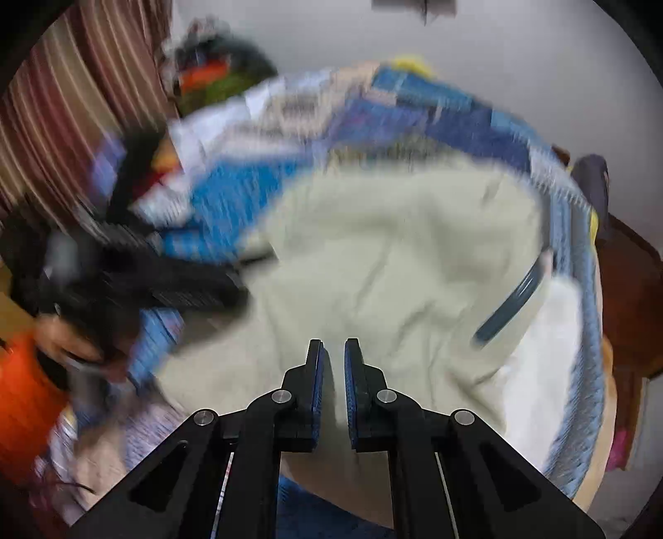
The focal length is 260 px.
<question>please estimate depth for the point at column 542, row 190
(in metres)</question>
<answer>~0.272 m</answer>
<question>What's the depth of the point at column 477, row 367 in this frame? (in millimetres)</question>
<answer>~123 mm</answer>
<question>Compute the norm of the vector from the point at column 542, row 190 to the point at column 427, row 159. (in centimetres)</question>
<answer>~19.6 cm</answer>
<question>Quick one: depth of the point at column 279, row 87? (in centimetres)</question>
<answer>~61.9 cm</answer>
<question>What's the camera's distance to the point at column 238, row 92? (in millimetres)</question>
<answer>~1230 mm</answer>
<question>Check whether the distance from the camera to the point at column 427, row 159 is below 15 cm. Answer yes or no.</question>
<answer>no</answer>
